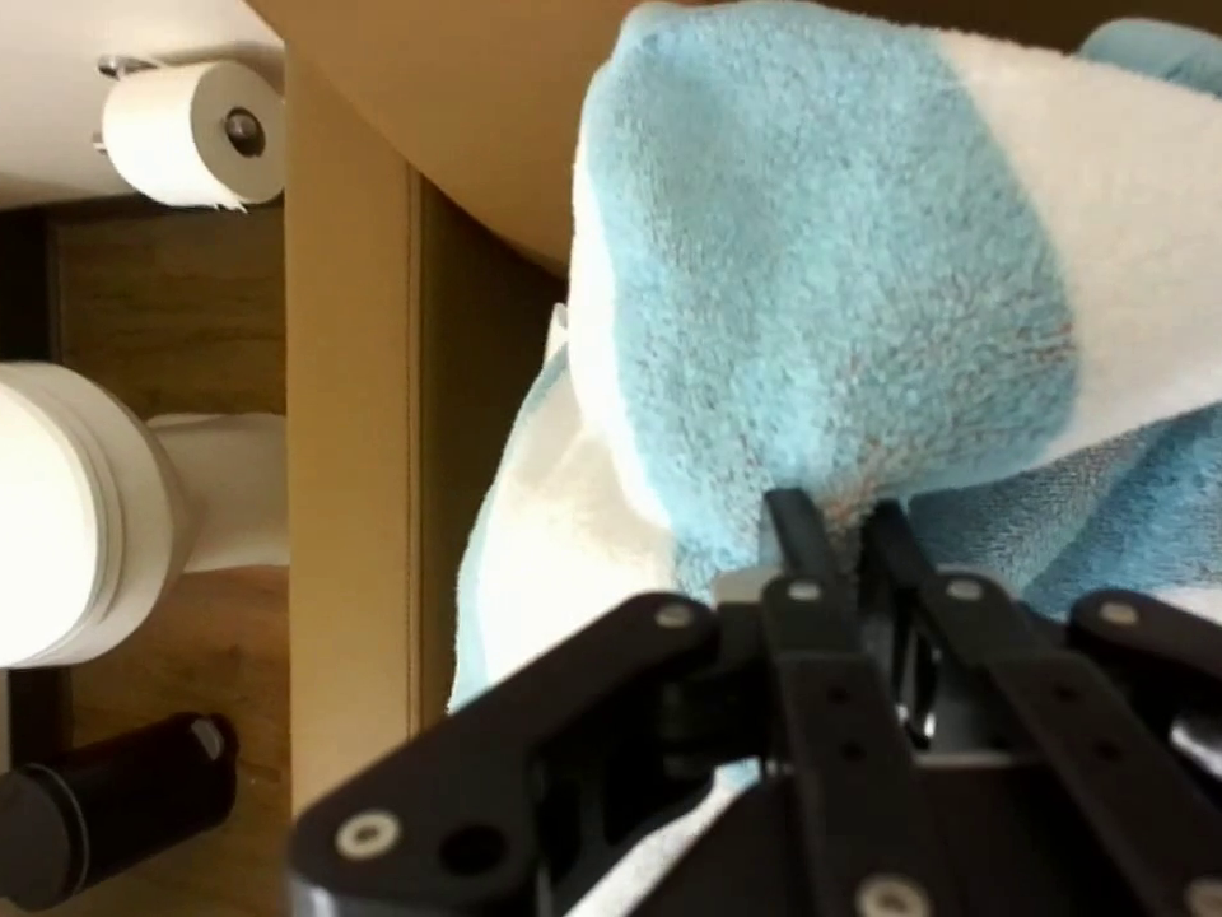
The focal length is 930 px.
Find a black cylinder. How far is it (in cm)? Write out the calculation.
Position in the image: (122, 806)
Edge pixels: (81, 748), (138, 862)
Apparent size = √((138 − 81)² + (862 − 748)²) = 127 px
Physical size ≈ 19.0 cm
Distance = focal length × physical size / apparent size = 930 × 19.0 / 127 = 139.1 cm
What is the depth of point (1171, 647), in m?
0.114
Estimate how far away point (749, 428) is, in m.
0.156
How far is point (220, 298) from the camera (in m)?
1.501
